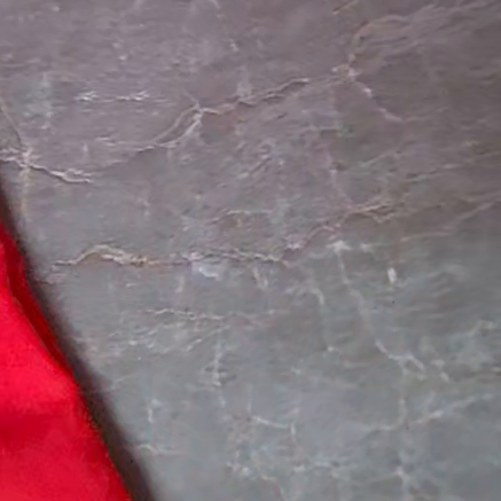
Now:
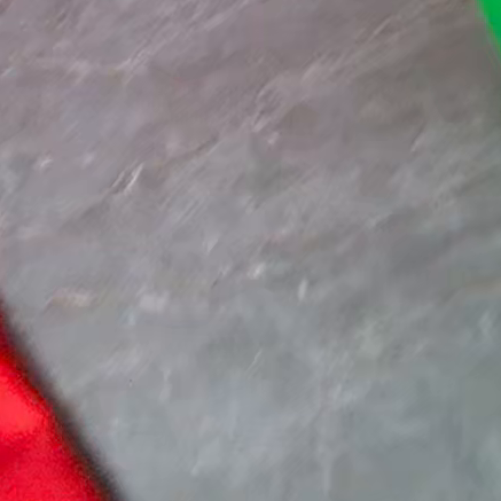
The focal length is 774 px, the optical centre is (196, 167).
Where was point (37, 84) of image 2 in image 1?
[88, 4]
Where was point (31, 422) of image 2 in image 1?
[53, 393]
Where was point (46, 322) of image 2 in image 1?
[79, 279]
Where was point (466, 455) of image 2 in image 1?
out of view
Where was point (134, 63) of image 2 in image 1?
out of view
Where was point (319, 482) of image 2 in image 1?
out of view
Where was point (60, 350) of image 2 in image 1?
[92, 312]
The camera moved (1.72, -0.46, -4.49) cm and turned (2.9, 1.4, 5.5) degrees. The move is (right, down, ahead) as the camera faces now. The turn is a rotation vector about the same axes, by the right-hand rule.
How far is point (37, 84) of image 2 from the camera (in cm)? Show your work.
In image 1: (88, 4)
Lens distortion: small, but non-square pixels can throw off triangulation
Depth by eye ≈ 34.7 cm
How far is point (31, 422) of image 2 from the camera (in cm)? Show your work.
In image 1: (53, 393)
Lens distortion: small, but non-square pixels can throw off triangulation
Depth by eye ≈ 28.6 cm
